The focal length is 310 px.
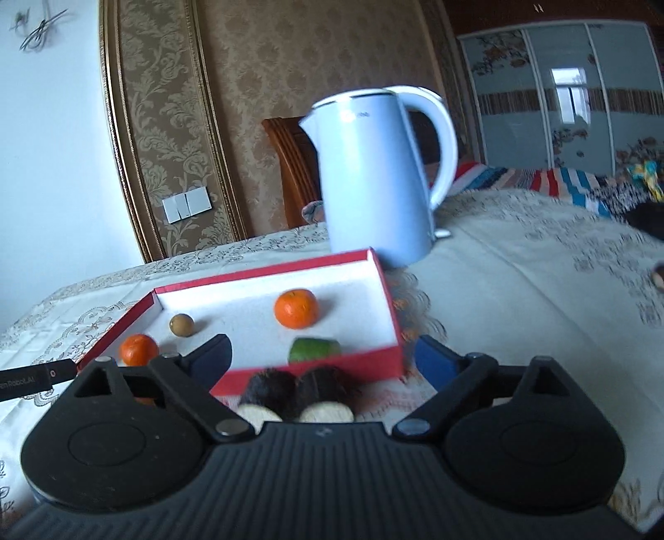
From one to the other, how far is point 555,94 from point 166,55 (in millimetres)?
3464

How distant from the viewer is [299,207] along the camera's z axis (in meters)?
1.284

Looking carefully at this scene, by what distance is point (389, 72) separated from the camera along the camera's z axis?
71.41 inches

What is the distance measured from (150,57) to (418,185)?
110.9cm

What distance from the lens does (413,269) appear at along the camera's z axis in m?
0.380

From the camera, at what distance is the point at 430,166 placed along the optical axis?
1.685 metres

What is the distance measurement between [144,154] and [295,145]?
0.638m

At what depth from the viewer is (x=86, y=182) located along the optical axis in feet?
2.694

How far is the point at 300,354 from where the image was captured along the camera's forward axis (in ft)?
0.717

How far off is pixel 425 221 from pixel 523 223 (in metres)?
0.197

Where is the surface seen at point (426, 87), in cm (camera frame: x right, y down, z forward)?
(84.6, -142.7, 214.2)

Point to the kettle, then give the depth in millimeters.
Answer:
(376, 175), 376 millimeters

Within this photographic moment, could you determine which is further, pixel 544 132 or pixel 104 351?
pixel 544 132

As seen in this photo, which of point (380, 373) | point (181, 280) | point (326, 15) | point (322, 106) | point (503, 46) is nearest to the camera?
point (380, 373)

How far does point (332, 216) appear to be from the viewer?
1.405 ft

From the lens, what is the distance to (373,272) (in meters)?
0.364

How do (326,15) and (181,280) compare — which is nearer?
(181,280)

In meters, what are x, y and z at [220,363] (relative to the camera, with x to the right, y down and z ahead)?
(-0.041, 0.041, 0.115)
